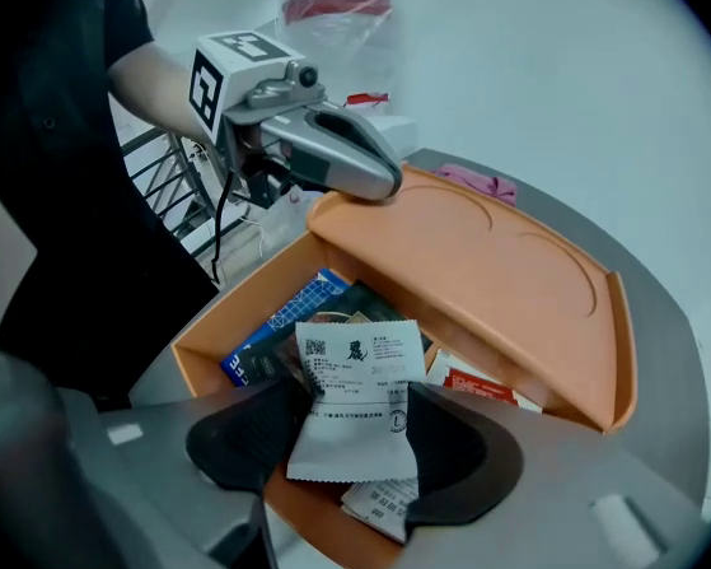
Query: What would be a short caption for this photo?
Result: Gripper holding a packet over an open box
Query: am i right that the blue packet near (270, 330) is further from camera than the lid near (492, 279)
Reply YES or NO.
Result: YES.
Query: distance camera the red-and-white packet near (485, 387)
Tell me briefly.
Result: That's 113 millimeters.
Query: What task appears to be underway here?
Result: A gripper is moving a small white packet into or out of an orange box while another gripper is at the lid.
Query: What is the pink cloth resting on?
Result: The grey table
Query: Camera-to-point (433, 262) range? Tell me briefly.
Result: The camera is 110 millimeters from point (433, 262).
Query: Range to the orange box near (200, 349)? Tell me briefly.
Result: I'd estimate 107 millimeters.
